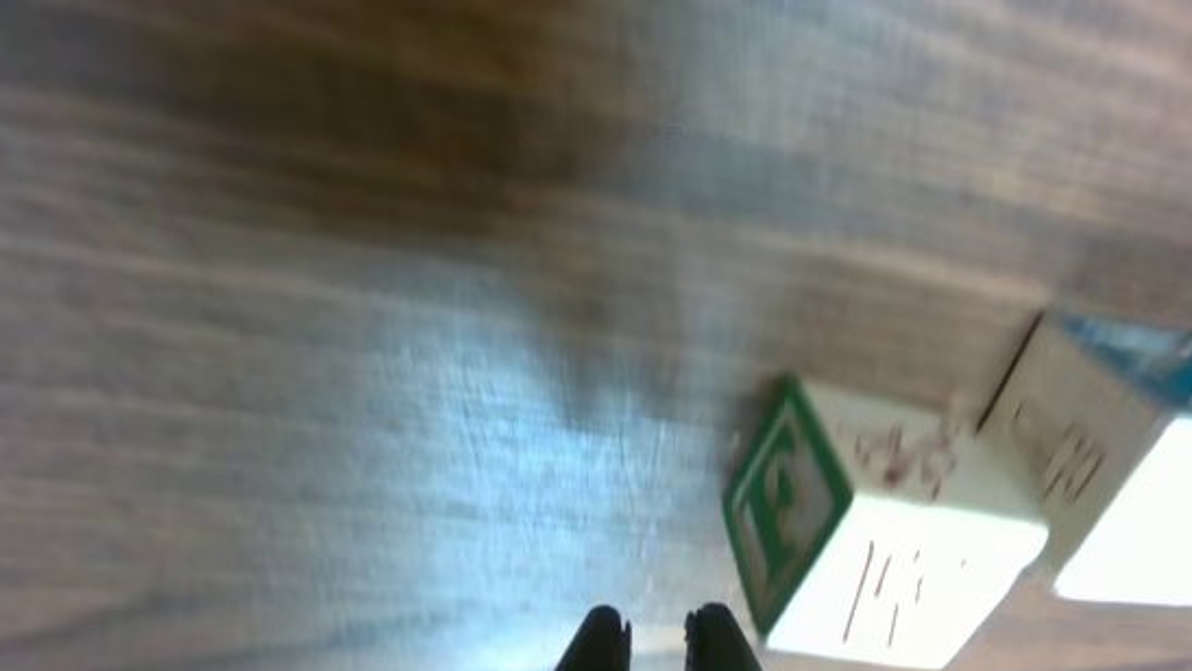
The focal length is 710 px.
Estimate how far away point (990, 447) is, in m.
0.115
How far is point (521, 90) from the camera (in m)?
0.083
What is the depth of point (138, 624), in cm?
12.5
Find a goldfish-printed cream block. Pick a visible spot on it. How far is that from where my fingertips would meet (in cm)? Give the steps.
Where the fingertips would meet: at (639, 643), depth ≈ 9.5 cm
Goldfish-printed cream block: at (885, 523), depth ≈ 9.3 cm
Forward = object depth - fingertip depth = 9.3 - 9.5 = -0.2 cm
Right of the fingertips ≈ 3.2 cm
Down from the fingertips ≈ -1.7 cm
Total distance = √(forward² + right² + down²) = √((-0.2)² + 3.2² + (-1.7)²) = 3.6 cm
